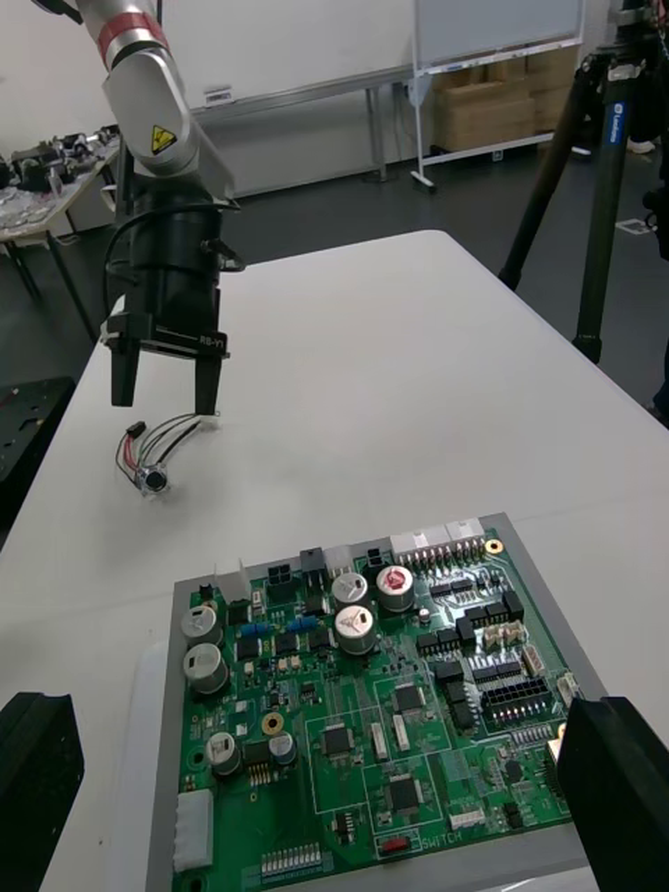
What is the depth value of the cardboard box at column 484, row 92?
Maybe 398.3 cm.
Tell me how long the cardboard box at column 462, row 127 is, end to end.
around 73.9 cm
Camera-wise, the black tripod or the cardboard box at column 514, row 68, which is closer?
It looks like the black tripod is nearer.
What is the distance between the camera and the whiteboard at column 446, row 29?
It's 357.6 cm away.
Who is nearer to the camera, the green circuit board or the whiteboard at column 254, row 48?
The green circuit board is closest.
